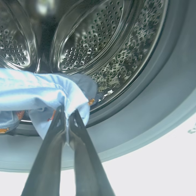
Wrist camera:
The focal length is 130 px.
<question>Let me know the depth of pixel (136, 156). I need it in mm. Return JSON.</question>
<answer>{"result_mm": 194}</answer>
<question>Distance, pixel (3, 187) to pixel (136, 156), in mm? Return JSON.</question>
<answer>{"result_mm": 236}</answer>
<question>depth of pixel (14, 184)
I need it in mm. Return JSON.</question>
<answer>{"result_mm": 212}</answer>
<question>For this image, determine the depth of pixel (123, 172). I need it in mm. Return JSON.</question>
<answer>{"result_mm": 226}</answer>
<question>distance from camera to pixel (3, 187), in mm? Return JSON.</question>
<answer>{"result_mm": 212}</answer>
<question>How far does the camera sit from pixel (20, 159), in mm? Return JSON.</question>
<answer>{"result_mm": 200}</answer>
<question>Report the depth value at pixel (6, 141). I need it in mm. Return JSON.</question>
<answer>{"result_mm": 214}</answer>
